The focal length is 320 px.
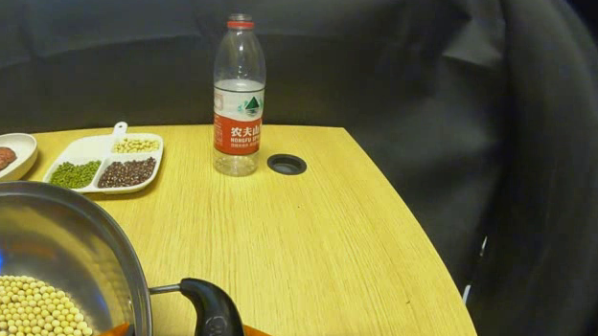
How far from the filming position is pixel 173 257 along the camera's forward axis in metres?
0.26

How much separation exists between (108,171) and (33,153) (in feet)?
0.48

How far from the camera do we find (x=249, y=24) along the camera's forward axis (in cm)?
32.9

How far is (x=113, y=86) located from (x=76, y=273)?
43.0 cm

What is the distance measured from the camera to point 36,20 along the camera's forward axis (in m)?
0.34

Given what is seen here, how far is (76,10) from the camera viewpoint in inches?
14.25

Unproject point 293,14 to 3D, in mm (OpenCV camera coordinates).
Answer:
(18, -288, 463)

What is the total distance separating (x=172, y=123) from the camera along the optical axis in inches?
20.40

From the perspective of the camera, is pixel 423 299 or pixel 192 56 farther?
pixel 192 56

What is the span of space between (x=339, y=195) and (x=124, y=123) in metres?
0.37

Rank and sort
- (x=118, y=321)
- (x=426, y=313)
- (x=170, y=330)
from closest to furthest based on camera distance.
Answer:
(x=118, y=321) → (x=170, y=330) → (x=426, y=313)

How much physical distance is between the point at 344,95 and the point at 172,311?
0.49 metres

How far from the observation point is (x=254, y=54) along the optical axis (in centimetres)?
34.0

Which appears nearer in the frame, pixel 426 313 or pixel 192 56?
pixel 426 313

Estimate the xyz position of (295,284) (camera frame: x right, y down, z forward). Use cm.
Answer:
(0.3, 11.6, 25.9)

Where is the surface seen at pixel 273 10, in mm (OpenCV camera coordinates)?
(-14, -296, 454)

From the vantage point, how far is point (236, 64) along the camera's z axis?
338 millimetres

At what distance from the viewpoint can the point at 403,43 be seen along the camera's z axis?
1.691 ft

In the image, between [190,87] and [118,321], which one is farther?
[190,87]

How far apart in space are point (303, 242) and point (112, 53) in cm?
45.5

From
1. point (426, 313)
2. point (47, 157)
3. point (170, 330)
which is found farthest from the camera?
point (47, 157)

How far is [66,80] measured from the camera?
0.42m

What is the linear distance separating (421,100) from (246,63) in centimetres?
38.8
